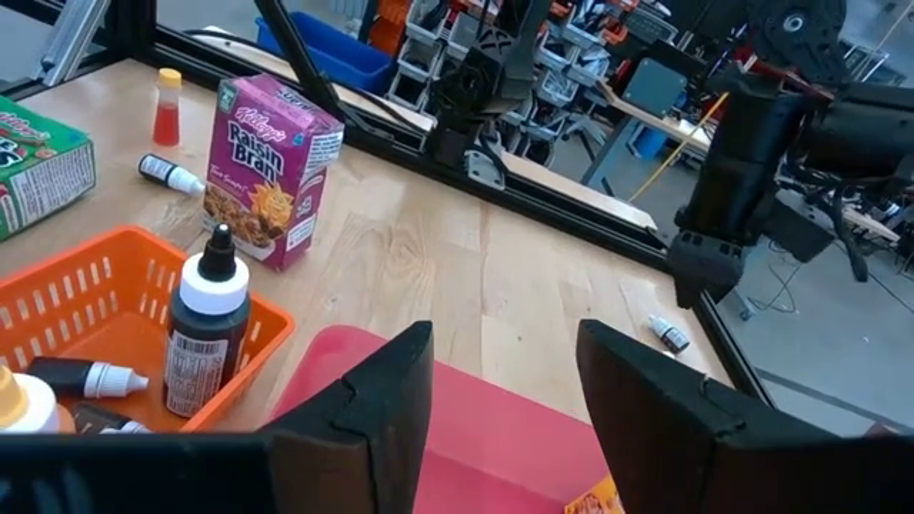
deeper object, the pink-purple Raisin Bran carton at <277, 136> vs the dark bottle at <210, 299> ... pink-purple Raisin Bran carton
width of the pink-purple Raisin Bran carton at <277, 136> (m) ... 0.079
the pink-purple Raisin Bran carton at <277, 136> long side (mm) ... 122
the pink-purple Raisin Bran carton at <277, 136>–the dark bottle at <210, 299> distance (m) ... 0.130
